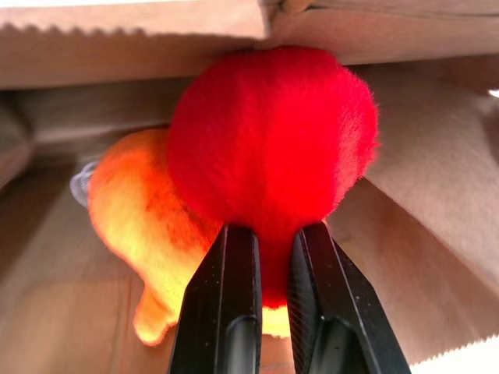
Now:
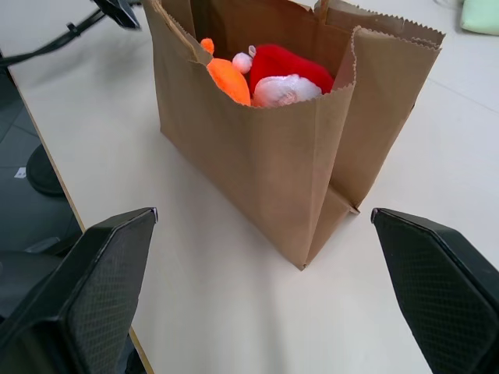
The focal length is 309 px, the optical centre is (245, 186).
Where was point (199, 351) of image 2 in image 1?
out of view
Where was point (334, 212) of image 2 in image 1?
out of view
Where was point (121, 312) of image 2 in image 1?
on the gripper
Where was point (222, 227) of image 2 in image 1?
out of view
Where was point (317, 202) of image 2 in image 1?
out of view
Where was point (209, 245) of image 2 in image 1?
out of view
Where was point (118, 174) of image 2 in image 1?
out of view
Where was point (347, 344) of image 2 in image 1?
out of view
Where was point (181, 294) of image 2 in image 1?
out of view
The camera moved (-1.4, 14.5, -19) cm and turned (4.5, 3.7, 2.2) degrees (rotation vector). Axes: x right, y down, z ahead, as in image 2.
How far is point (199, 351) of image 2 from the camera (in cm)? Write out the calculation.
Match in image 1: out of view, so can't triangulate
Depth: about 19.8 cm
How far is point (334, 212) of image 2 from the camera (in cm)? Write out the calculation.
Match in image 1: out of view, so can't triangulate
Depth: about 24.0 cm
